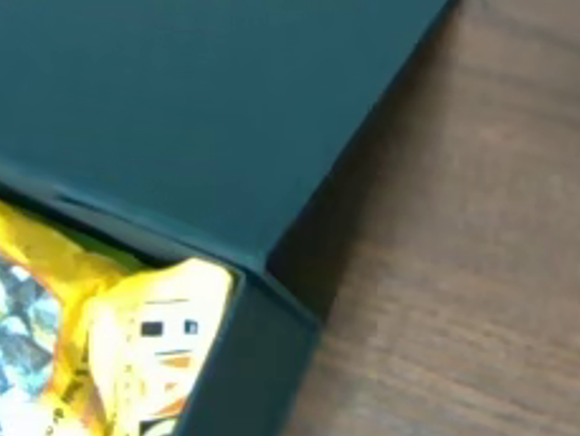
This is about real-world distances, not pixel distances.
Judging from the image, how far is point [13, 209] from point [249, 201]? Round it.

0.10 m.

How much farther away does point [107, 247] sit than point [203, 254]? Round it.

0.07 m.

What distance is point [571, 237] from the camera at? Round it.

0.30 m.

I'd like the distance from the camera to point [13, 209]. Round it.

0.32 m.

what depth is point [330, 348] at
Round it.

0.32 m.

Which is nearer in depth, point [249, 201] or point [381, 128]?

Point [249, 201].

